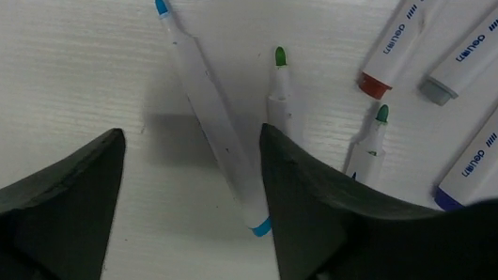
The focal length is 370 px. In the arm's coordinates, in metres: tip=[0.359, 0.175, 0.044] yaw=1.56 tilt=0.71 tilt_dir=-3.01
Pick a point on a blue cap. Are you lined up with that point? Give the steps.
Blue cap: at (443, 199)
Spot straight below the gripper: (196, 126)
Gap right in the image ≈ 0.104 m
Gap up in the image ≈ -0.030 m
Image right, in the arm's axes = (cos(yaw), sin(yaw)) = (cos(1.56), sin(1.56)) = (0.011, 1.000)
Image up, in the arm's axes = (-sin(yaw), cos(yaw)) = (-1.000, 0.011)
Move = gap right × image right + gap up × image up = 0.104 × (0.011, 1.000) + (-0.030) × (-1.000, 0.011) = (0.031, 0.104) m
New position = tip + move = (0.359, 0.175) + (0.031, 0.104) = (0.390, 0.279) m
Distance to move = √(0.031² + 0.104²) = 0.109 m
Lined up (within 0.02 m)? 0.109 ≥ 0.02, so no
